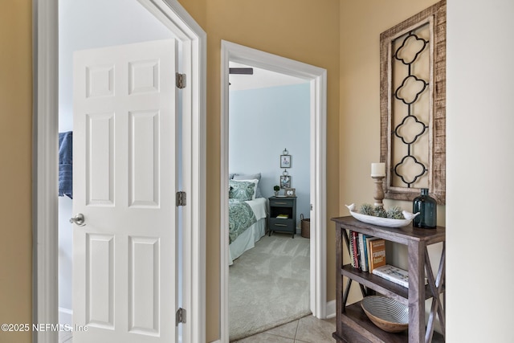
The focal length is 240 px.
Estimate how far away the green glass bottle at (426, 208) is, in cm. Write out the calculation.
Opposite edges: (424, 188), (424, 228)
Real size ≈ 23.3 cm
Size in the image = 228 − 188 = 40 px
Depth = focal length × real size / size in the image = 240 × 23.3 / 40 = 139.8 cm
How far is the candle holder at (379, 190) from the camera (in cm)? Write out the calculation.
Opposite edges: (378, 177), (378, 206)
Real size ≈ 20.0 cm
Size in the image = 206 − 177 = 29 px
Depth = focal length × real size / size in the image = 240 × 20.0 / 29 = 165.5 cm
